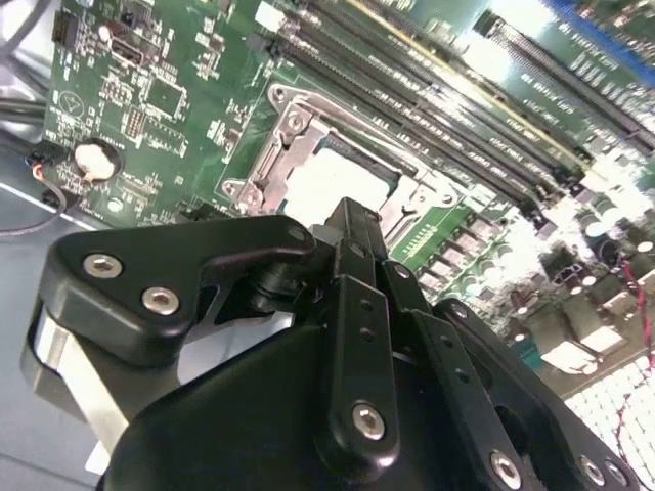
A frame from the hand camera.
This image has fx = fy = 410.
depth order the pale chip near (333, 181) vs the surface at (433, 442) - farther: The pale chip near (333, 181)
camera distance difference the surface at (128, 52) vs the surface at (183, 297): 9.3 cm
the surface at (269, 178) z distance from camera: 20.2 cm
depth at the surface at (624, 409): 19.3 cm
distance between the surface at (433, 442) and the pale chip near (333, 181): 14.1 cm
